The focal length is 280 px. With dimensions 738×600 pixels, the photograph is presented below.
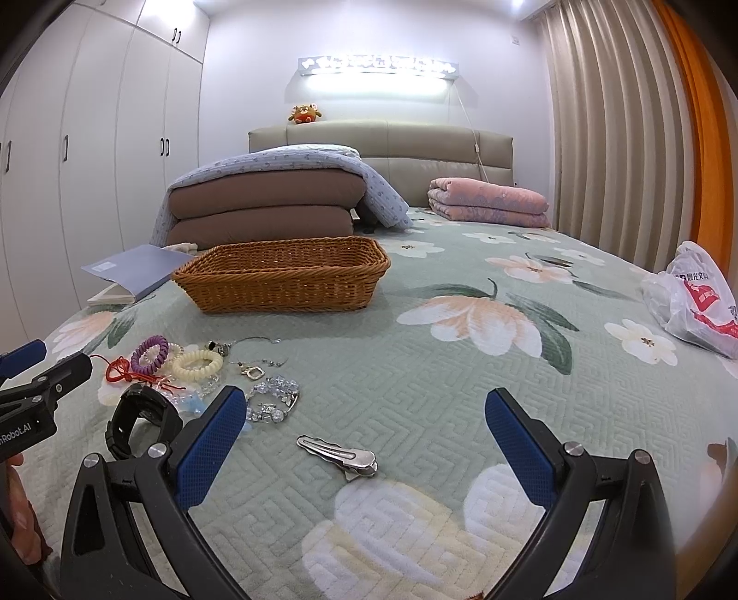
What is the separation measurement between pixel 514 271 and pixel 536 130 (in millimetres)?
2137

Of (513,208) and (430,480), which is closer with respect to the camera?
(430,480)

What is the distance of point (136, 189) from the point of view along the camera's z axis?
1.120 m

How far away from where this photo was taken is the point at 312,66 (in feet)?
4.823

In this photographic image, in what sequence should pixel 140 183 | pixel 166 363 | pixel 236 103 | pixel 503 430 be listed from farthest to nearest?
pixel 236 103 → pixel 140 183 → pixel 166 363 → pixel 503 430

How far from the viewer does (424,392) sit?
0.220m

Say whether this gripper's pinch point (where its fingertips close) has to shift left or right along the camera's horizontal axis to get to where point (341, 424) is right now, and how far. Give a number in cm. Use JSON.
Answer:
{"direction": "left", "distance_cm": 2.0}

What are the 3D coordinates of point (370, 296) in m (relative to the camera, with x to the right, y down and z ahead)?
(0.003, -0.014, 0.362)

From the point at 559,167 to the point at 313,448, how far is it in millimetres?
2530

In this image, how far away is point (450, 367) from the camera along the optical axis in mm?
248

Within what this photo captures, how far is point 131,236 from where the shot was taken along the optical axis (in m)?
1.139

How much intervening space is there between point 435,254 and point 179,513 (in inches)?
25.71

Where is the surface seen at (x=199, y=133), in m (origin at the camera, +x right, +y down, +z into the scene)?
(-1.357, -1.402, 1.665)

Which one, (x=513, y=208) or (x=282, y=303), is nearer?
(x=282, y=303)

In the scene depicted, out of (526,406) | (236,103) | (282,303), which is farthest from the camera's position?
(236,103)

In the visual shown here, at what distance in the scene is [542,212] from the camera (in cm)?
127.1

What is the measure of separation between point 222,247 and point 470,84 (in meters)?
2.249

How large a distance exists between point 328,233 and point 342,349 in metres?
0.583

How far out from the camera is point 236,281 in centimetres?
30.9

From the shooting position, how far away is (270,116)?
1.679 meters

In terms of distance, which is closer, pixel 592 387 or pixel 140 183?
pixel 592 387

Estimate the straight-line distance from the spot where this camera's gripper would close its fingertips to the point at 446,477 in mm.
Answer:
83

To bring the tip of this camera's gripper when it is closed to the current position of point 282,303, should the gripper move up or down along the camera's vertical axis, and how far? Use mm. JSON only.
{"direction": "up", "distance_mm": 42}

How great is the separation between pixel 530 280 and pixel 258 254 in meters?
0.502

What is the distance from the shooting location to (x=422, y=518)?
12.2 centimetres

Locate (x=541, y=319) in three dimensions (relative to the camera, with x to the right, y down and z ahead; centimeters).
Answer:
(23.3, 1.6, 33.1)

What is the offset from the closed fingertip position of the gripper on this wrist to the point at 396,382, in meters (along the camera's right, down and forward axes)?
(0.023, 0.027, 0.103)
